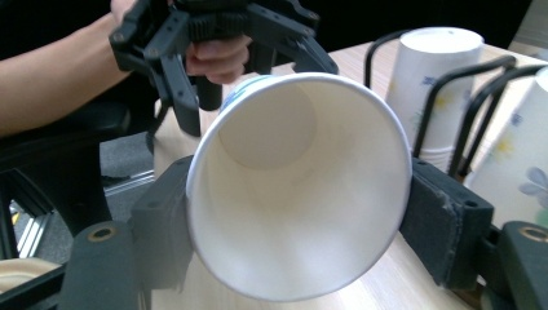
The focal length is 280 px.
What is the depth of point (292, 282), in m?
0.087
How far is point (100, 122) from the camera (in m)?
0.389
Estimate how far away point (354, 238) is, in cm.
9.5
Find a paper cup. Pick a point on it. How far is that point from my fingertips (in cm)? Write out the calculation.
Where the fingertips would meet: pixel (295, 171), depth: about 11.2 cm
Paper cup: pixel (299, 173), depth: about 14.4 cm
Ahead = object depth - fingertip depth = 14.4 - 11.2 = 3.2 cm
Right of the fingertips: about 0.4 cm
Down from the fingertips: about 0.3 cm
Straight-line distance = sqrt(ahead^2 + right^2 + down^2) = sqrt(3.2^2 + 0.4^2 + 0.3^2) = 3.2 cm
